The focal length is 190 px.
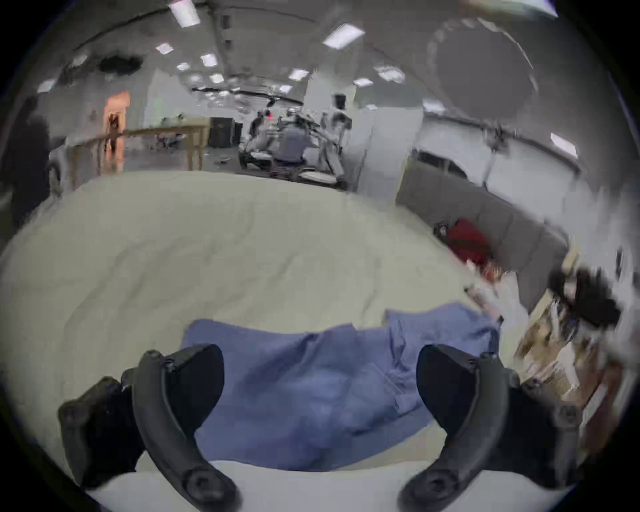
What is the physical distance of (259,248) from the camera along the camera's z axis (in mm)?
364

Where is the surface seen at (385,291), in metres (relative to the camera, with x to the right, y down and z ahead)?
(0.133, 0.071, 0.368)

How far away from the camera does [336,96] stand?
6.528ft

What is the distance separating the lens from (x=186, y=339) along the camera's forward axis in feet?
0.53

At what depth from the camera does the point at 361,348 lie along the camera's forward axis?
0.729ft

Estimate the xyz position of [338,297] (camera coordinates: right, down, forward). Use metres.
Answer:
(0.030, 0.067, 0.309)

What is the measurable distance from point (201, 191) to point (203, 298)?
0.52 metres

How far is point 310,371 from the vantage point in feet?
0.59

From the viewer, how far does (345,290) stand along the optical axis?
0.33m

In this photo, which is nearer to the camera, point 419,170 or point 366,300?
point 366,300

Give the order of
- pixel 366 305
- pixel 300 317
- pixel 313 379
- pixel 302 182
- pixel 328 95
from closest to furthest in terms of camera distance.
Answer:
1. pixel 313 379
2. pixel 300 317
3. pixel 366 305
4. pixel 302 182
5. pixel 328 95

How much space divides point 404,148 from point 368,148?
2.756ft

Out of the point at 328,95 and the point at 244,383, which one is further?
the point at 328,95

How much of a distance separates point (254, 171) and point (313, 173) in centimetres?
148.6

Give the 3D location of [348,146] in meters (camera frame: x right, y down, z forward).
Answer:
(0.609, -2.361, 3.591)

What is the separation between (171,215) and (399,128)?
10.714 feet

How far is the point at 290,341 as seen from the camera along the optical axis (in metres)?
0.20

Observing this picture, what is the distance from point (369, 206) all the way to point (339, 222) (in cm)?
53.9

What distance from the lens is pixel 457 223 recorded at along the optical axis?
0.79 meters

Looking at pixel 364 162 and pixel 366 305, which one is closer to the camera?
pixel 366 305

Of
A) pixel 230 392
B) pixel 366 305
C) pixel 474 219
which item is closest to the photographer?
pixel 230 392

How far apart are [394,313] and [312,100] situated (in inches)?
245.07

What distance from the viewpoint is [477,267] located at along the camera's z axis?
63.6 centimetres
